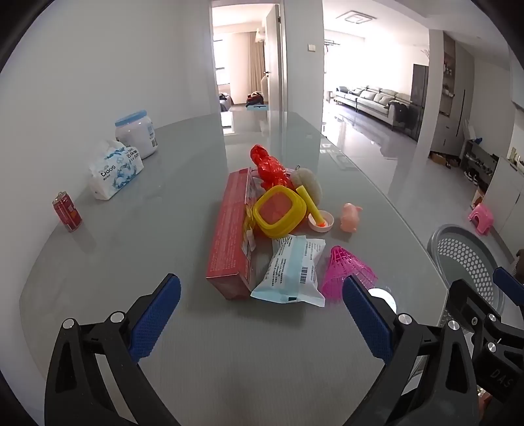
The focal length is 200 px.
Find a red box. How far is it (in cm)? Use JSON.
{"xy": [231, 229], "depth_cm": 22.5}
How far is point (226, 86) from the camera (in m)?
4.770
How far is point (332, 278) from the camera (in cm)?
19.8
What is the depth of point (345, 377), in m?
0.141
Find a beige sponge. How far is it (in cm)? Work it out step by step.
Location: (309, 183)
Endpoints: (293, 170), (321, 195)
Size in the image = √((321 − 293)² + (195 − 170)²) = 38 px
Physical size ≈ 5.9 cm
Distance = focal length × physical size / size in the image = 200 × 5.9 / 38 = 31.1 cm
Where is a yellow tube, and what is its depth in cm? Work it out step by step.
Location: (311, 205)
Endpoints: (298, 187), (323, 226)
Size in the image = √((323 − 298)² + (226 − 187)²) = 46 px
Physical size ≈ 6.9 cm
Distance = focal length × physical size / size in the image = 200 × 6.9 / 46 = 30.0 cm
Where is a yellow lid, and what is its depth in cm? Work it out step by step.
Location: (278, 211)
Endpoints: (261, 229), (296, 193)
Size in the image = √((296 − 261)² + (229 − 193)²) = 50 px
Physical size ≈ 6.5 cm
Distance = focal length × physical size / size in the image = 200 × 6.5 / 50 = 26.0 cm
